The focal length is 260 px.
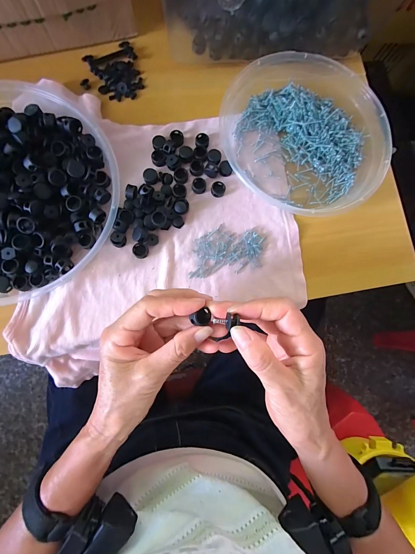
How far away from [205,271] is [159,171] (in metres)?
0.135

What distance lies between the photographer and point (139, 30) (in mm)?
342

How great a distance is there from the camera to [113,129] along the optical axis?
0.313m

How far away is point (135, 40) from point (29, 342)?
398 mm

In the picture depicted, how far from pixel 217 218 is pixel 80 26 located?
277 millimetres

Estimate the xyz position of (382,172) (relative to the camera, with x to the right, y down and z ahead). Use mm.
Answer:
(206, -123, 309)

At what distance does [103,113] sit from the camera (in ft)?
1.058

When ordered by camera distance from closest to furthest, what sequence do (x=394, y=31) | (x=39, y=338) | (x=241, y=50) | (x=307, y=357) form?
(x=307, y=357) < (x=39, y=338) < (x=241, y=50) < (x=394, y=31)

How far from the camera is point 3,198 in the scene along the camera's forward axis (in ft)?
0.876

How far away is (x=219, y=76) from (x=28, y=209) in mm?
300

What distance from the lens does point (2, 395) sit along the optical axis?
748 millimetres

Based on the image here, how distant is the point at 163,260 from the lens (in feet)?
1.008

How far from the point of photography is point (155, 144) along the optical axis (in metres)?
0.319

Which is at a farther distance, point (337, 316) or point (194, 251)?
point (337, 316)

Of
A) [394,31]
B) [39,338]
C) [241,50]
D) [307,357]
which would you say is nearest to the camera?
[307,357]

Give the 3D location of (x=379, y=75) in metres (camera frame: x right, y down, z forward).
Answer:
(0.443, -0.517, 0.677)

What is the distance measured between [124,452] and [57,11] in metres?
0.505

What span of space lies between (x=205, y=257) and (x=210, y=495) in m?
0.247

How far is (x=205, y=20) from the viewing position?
1.083ft

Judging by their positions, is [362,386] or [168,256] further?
[362,386]

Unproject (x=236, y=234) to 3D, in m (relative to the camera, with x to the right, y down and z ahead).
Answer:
(0.035, -0.052, 0.319)

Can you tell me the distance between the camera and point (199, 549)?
20.6cm

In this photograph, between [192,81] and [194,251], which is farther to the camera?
[192,81]
